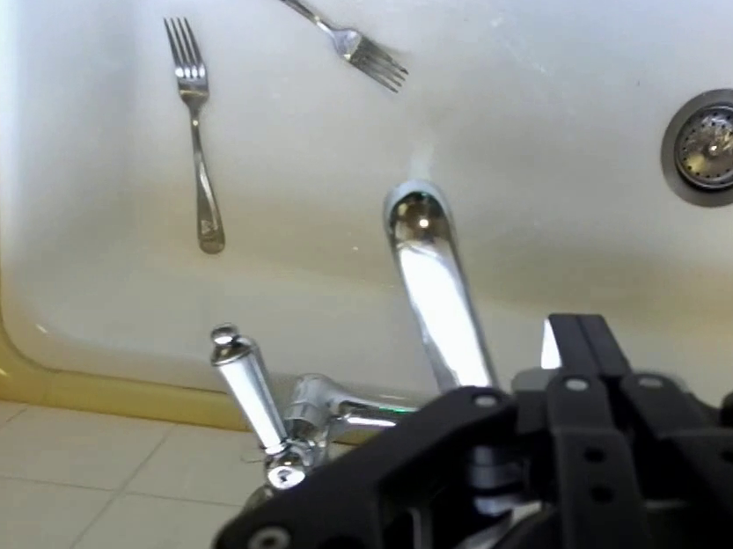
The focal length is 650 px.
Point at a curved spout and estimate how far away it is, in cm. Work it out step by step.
Location: (416, 212)
Endpoints: (407, 296), (465, 279)
Apparent size = √((465 − 407)² + (296 − 279)²) = 60 px
Real size ≈ 2.5 cm
Distance = focal length × real size / apparent size = 650 × 2.5 / 60 = 27.1 cm
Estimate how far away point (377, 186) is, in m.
0.619
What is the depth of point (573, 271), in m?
0.648
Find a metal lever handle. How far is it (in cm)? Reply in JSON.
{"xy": [236, 357], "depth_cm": 28.0}
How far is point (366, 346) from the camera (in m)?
0.615
